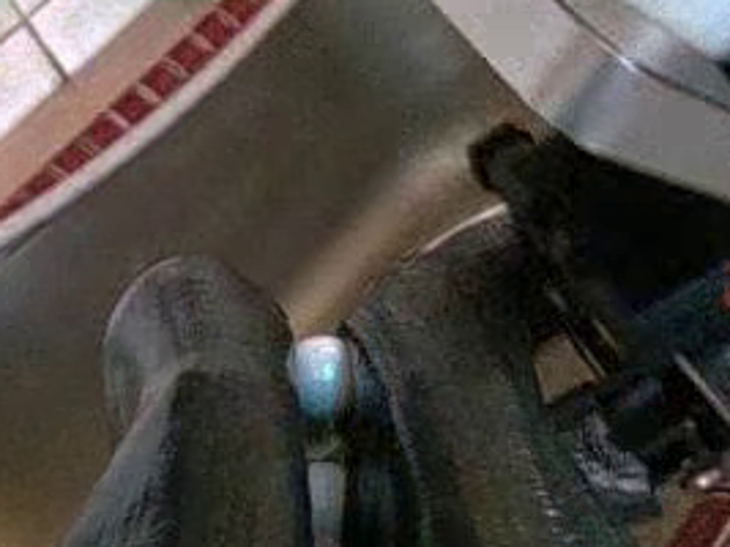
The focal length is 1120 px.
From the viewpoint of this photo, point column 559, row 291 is 15 cm away.
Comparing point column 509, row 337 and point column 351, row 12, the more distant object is point column 351, row 12.
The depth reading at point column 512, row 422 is 8 cm.
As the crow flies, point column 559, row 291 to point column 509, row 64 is 4 cm.
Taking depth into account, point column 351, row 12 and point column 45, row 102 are 16 cm apart.
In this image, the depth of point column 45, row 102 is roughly 54 cm.
